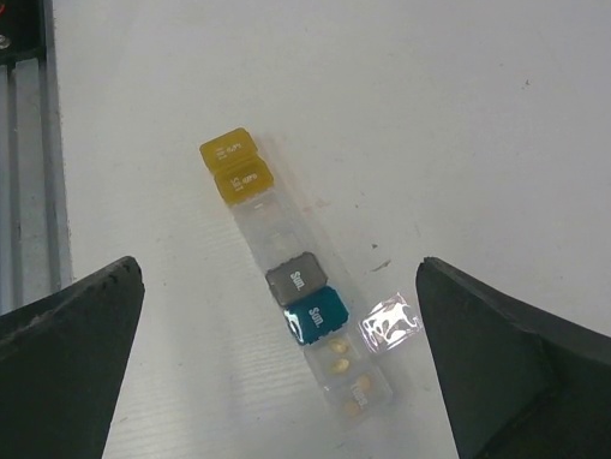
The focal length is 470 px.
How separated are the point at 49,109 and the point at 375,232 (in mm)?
311

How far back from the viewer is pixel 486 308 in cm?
10.3

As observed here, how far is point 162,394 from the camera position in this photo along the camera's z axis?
1.065ft

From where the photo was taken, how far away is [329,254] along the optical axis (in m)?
0.36

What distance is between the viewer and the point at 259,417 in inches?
12.59

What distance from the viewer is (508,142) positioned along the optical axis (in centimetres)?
39.3

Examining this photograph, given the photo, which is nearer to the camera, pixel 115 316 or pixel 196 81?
pixel 115 316

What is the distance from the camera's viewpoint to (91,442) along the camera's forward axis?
11.1 centimetres

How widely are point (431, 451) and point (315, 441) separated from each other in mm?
76

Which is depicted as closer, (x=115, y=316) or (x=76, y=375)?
(x=76, y=375)

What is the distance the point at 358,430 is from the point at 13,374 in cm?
27.6

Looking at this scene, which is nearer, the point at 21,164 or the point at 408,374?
the point at 408,374

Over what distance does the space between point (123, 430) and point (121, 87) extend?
287mm

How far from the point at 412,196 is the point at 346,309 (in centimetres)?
11.2

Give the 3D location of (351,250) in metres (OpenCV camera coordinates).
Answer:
(0.035, 0.016, 0.360)

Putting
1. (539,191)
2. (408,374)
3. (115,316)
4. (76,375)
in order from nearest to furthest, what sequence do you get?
(76,375)
(115,316)
(408,374)
(539,191)

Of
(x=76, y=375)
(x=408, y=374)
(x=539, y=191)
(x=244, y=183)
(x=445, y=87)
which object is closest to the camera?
(x=76, y=375)

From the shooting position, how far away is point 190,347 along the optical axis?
0.34 m

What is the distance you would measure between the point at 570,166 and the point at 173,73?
350 mm

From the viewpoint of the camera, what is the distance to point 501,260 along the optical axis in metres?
0.36

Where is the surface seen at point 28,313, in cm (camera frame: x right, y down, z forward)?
(-5.9, 1.8, 9.7)

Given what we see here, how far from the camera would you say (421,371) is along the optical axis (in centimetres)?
33.1

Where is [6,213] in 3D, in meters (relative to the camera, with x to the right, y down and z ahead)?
(-0.249, -0.013, 0.376)
